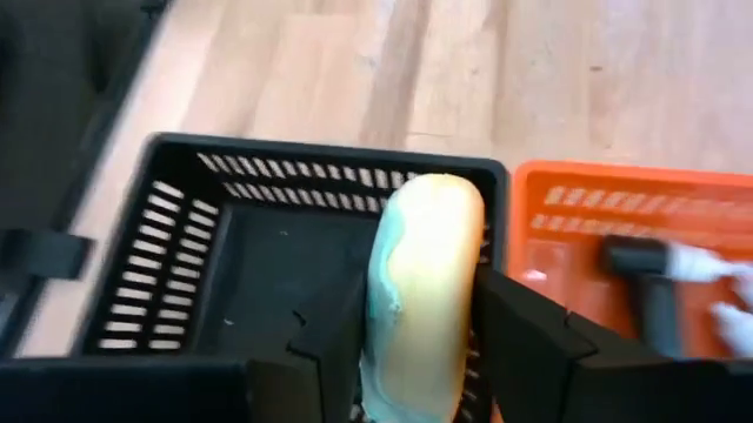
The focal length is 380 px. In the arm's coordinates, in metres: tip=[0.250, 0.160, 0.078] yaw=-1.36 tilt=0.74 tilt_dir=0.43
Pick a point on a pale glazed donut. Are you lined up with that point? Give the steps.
Pale glazed donut: at (426, 282)
Going straight down, the gripper lands at: (416, 280)
Error right in the image ~ 0.004 m
Error up in the image ~ -0.005 m
Image right, in the arm's axes = (cos(yaw), sin(yaw)) = (cos(-1.36), sin(-1.36)) = (0.209, -0.978)
Image up, in the arm's axes = (-sin(yaw), cos(yaw)) = (0.978, 0.209)
Move = error right * image right + error up * image up = 0.004 * (0.209, -0.978) + (-0.005) * (0.978, 0.209) = (-0.004, -0.005) m
Target = tip + move = (0.250, 0.160) + (-0.004, -0.005) = (0.246, 0.155) m
Length of the move = sqrt((-0.004)**2 + (-0.005)**2) = 0.006 m
Lined up (within 0.02 m)? 0.006 < 0.02, so yes
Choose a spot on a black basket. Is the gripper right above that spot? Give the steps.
Black basket: at (253, 264)
Going straight down, the gripper lands at: (416, 280)
Error right in the image ~ -0.091 m
Error up in the image ~ 0.024 m
Image right, in the arm's axes = (cos(yaw), sin(yaw)) = (cos(-1.36), sin(-1.36)) = (0.209, -0.978)
Image up, in the arm's axes = (-sin(yaw), cos(yaw)) = (0.978, 0.209)
Move = error right * image right + error up * image up = -0.091 * (0.209, -0.978) + 0.024 * (0.978, 0.209) = (0.004, 0.094) m
Target = tip + move = (0.250, 0.160) + (0.004, 0.094) = (0.254, 0.254) m
Length of the move = sqrt(0.004**2 + 0.094**2) = 0.094 m
Lined up (within 0.02 m)? 0.094 >= 0.02, so no
